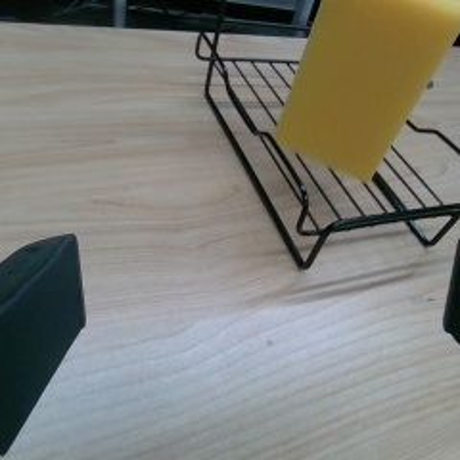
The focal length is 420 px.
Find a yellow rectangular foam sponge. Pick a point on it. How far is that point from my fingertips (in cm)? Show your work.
Where the fingertips would meet: at (258, 257), depth ≈ 11.4 cm
Yellow rectangular foam sponge: at (382, 41), depth ≈ 21.2 cm
Ahead = object depth - fingertip depth = 21.2 - 11.4 = 9.8 cm
Right of the fingertips ≈ 7.2 cm
Down from the fingertips ≈ -10.5 cm
Distance = √(ahead² + right² + down²) = √(9.8² + 7.2² + (-10.5)²) = 16.1 cm
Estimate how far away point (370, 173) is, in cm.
26.1
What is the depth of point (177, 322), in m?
0.214
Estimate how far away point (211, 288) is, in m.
0.233
